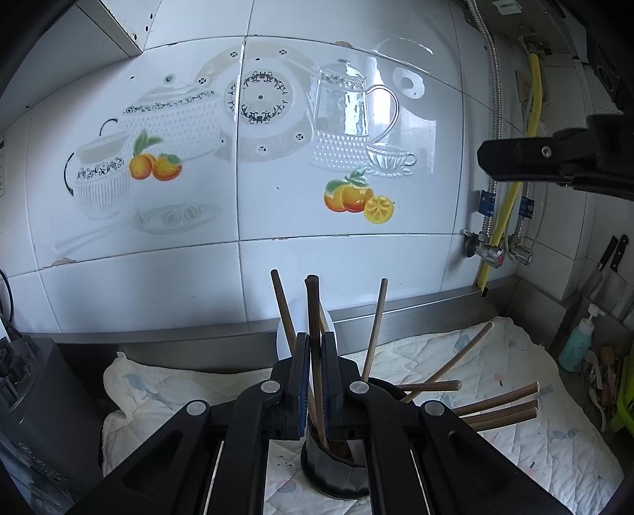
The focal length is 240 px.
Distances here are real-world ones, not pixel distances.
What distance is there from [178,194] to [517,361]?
2.081 feet

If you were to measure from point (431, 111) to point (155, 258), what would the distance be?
0.417m

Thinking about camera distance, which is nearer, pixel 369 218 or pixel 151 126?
pixel 151 126

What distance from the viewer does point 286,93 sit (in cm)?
21.2

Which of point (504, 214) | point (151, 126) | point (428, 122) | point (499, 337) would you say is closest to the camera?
point (151, 126)

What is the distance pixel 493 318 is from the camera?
1.562 ft

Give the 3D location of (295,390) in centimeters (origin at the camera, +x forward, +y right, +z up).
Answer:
(8.0, -0.8, -4.1)

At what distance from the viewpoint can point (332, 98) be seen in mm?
228

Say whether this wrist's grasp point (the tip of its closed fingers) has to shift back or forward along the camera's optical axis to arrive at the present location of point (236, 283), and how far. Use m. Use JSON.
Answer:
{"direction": "forward", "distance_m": 0.156}

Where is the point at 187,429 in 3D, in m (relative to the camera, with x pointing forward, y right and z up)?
(0.056, -0.040, -0.047)

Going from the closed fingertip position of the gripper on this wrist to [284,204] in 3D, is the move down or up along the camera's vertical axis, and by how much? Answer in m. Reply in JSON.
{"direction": "up", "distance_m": 0.115}

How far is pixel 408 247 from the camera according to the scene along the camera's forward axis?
0.346m

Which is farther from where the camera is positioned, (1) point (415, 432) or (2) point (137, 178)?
(2) point (137, 178)

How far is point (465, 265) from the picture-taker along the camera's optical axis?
1.342ft

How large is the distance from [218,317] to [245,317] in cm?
3.6

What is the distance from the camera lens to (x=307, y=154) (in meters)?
0.250

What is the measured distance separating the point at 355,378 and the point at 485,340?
48.0 centimetres

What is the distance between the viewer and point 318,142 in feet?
0.812

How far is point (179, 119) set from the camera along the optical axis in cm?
18.8

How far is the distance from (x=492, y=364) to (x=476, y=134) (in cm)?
42.8

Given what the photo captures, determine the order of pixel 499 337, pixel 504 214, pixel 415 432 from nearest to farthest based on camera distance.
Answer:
pixel 415 432 → pixel 504 214 → pixel 499 337

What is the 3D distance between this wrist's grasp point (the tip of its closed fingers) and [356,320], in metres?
0.216

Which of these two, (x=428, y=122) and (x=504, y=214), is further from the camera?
(x=504, y=214)

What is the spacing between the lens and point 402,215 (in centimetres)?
32.0

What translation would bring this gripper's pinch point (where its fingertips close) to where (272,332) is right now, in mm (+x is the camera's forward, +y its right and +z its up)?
(170, -56, -38)

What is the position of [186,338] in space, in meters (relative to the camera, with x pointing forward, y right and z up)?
(0.268, -0.165, -0.079)

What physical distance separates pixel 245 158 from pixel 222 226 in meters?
0.079
